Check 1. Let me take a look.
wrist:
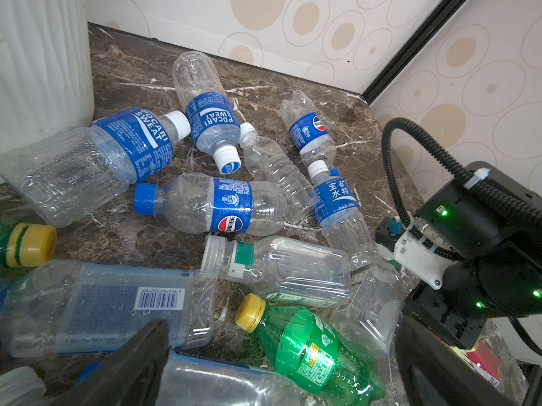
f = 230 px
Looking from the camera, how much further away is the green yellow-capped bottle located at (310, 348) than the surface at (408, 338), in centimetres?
12.0 cm
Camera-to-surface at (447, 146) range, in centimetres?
54.8 cm
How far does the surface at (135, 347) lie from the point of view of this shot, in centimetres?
7.7 cm
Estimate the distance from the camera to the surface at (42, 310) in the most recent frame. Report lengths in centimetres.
15.0 cm
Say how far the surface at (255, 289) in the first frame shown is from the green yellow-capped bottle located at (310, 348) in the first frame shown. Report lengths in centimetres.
7.3 cm
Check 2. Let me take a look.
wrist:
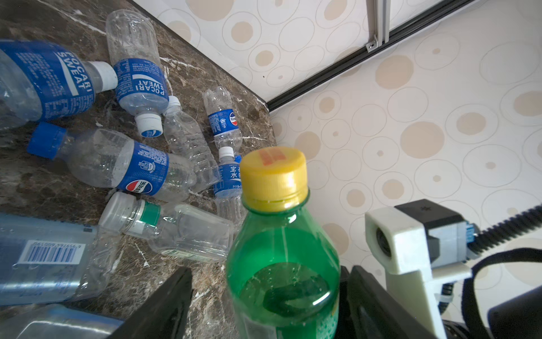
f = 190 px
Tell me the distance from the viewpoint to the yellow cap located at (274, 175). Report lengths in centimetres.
7.6 cm
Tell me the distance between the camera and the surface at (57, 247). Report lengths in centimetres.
14.6 cm
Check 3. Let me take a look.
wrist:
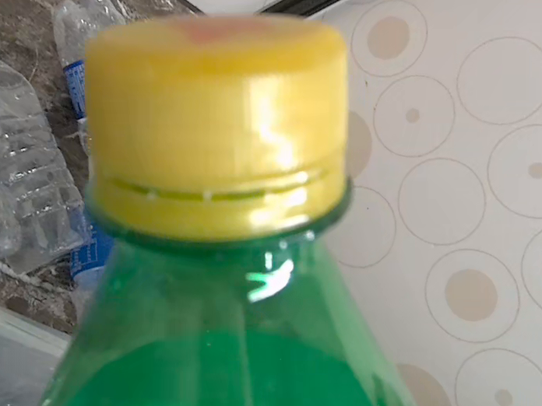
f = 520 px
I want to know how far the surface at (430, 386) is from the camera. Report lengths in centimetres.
67.7 cm
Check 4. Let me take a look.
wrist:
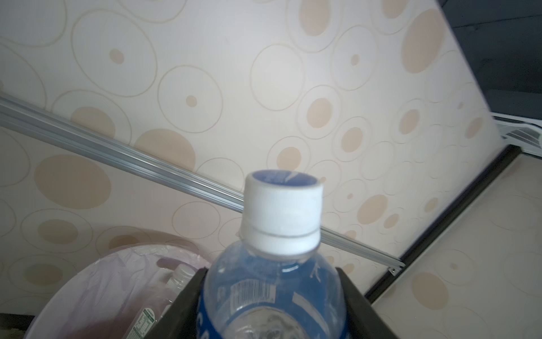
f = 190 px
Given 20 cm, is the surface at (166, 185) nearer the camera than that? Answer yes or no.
no
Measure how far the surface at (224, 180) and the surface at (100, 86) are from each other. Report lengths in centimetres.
24.7 cm
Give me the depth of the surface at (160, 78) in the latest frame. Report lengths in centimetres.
30.3 cm
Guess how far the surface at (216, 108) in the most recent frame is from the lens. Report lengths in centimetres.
34.3 cm
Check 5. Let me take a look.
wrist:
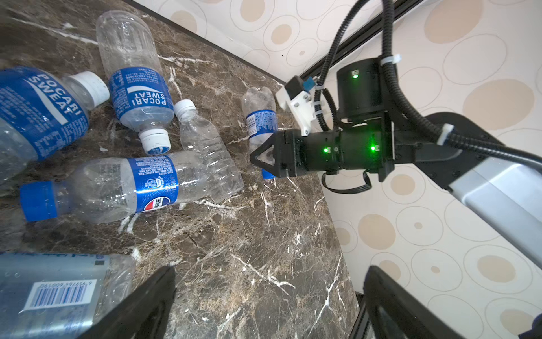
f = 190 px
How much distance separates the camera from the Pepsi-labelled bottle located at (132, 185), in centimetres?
18.6 cm
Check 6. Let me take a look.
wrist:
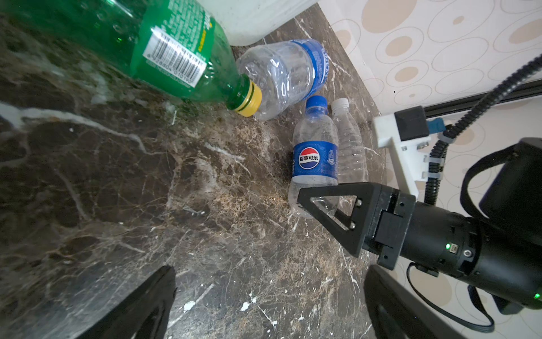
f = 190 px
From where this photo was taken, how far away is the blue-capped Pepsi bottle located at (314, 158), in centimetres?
22.5 cm
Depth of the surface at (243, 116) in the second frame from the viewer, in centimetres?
57.1 cm
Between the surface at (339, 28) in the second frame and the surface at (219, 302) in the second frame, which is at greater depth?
the surface at (339, 28) in the second frame
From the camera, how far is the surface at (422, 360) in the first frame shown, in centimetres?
7.5 cm
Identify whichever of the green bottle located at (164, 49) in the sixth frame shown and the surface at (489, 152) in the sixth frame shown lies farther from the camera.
the surface at (489, 152) in the sixth frame shown
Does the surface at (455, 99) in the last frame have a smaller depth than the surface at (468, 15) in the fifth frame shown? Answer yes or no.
no
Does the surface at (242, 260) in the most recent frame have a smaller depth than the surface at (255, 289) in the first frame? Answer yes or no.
yes
